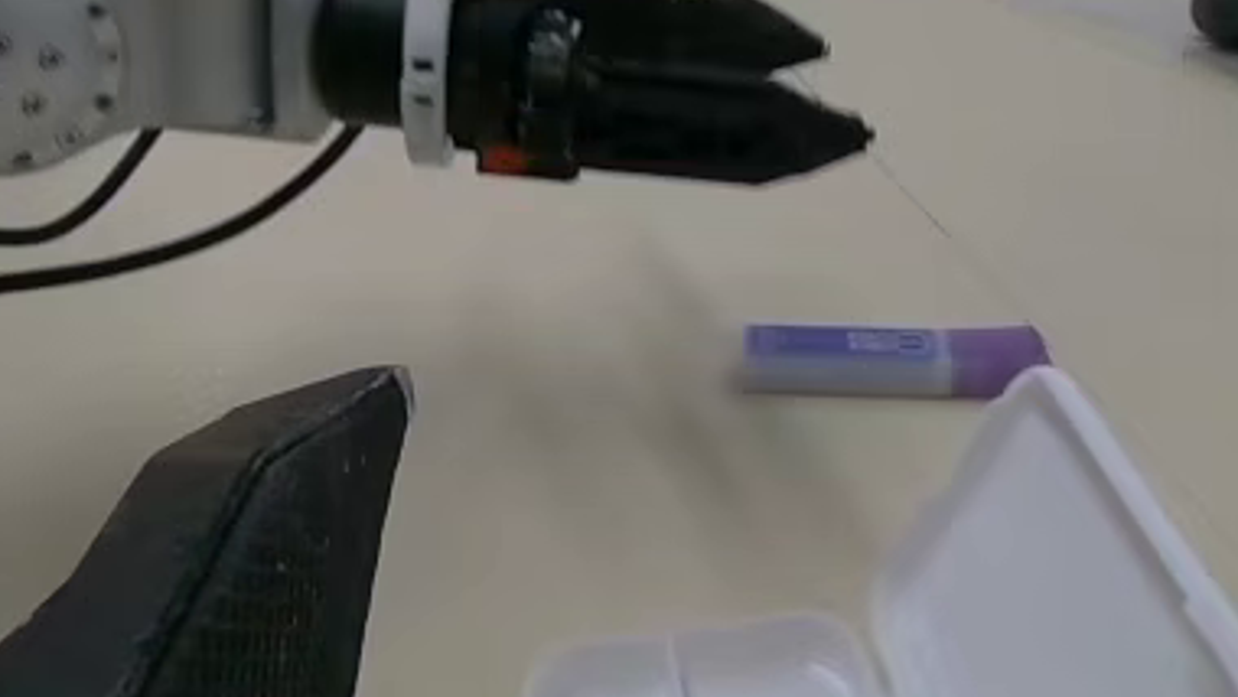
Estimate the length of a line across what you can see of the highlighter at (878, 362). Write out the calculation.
Actual size ≈ 10.1 cm
Opposite edges: (741, 361), (1037, 365)
Size in pixels = √((1037 − 741)² + (365 − 361)²) = 296 px
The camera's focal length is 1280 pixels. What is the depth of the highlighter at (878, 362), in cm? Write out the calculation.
Distance from the camera = focal length × actual size / size in pixels = 1280 × 10.1 / 296 = 43.7 cm
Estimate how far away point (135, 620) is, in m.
0.06
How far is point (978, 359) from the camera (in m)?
0.44
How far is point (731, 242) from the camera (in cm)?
52.5
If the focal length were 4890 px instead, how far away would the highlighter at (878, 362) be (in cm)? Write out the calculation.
Distance from the camera = focal length × actual size / size in pixels = 4890 × 10.1 / 296 = 166.9 cm
